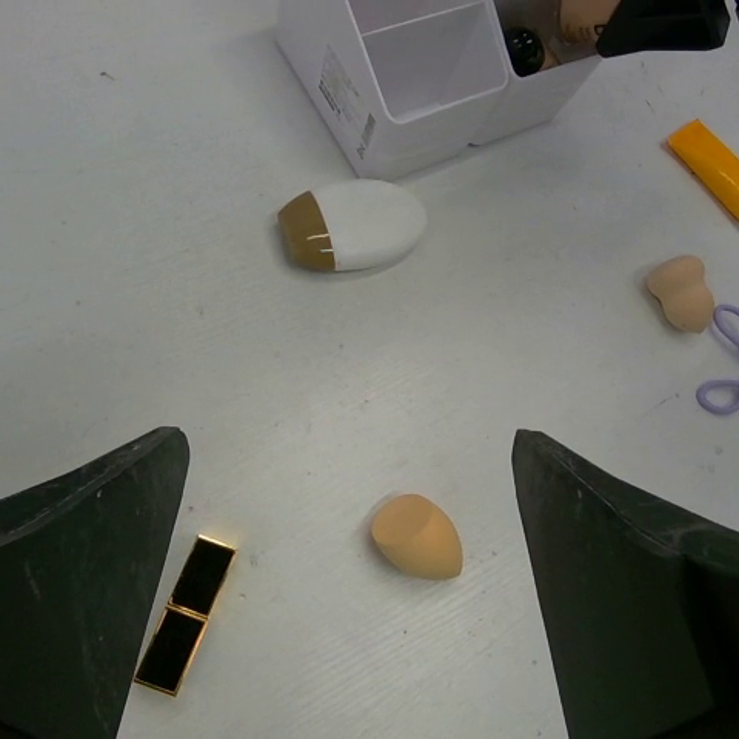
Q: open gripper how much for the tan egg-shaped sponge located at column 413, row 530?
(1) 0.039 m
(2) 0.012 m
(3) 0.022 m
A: 1
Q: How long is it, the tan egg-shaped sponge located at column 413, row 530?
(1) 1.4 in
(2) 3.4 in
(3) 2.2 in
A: 3
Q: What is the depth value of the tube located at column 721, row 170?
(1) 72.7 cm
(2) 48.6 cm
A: 2
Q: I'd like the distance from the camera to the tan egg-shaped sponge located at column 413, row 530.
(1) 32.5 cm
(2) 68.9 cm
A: 1
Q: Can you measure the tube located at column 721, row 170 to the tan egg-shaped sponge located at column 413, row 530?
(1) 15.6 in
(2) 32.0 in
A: 1
